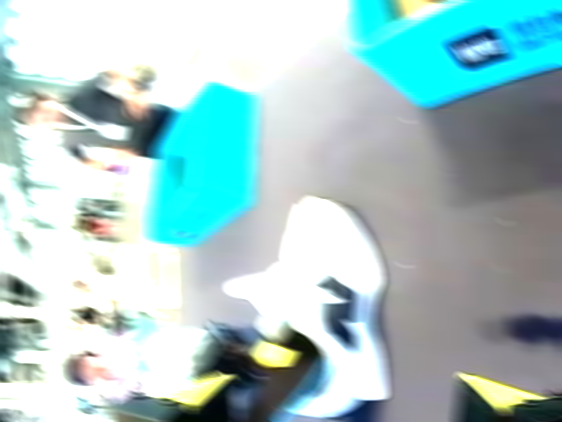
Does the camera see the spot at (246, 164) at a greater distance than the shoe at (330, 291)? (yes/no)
yes
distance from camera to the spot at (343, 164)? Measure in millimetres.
469 millimetres
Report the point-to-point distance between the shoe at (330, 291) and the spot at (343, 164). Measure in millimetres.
203 millimetres
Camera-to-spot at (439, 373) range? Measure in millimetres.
285 millimetres
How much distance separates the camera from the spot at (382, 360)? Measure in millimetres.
350 millimetres
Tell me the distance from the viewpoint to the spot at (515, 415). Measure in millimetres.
53 millimetres
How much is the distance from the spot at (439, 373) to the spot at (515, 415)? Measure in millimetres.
288 millimetres
